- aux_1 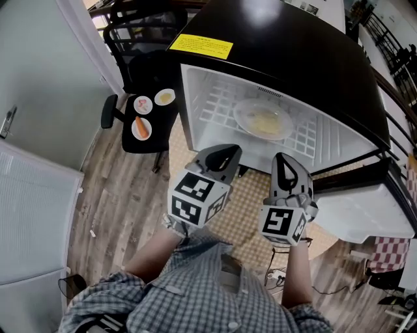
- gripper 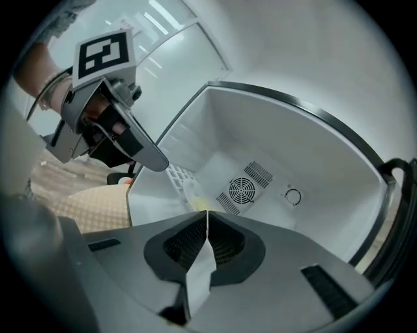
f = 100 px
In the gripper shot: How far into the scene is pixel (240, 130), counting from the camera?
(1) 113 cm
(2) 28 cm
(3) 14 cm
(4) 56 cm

2

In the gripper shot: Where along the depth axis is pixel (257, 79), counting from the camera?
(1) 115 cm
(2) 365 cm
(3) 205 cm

1

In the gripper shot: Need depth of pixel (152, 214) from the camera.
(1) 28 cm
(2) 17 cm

1

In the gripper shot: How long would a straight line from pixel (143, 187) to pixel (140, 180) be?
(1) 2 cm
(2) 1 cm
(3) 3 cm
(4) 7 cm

3

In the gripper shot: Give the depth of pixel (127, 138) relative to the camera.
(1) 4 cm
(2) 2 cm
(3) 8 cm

3

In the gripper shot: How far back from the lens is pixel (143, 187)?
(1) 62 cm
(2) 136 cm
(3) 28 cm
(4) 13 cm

3

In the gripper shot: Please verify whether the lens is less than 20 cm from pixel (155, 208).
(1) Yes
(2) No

2

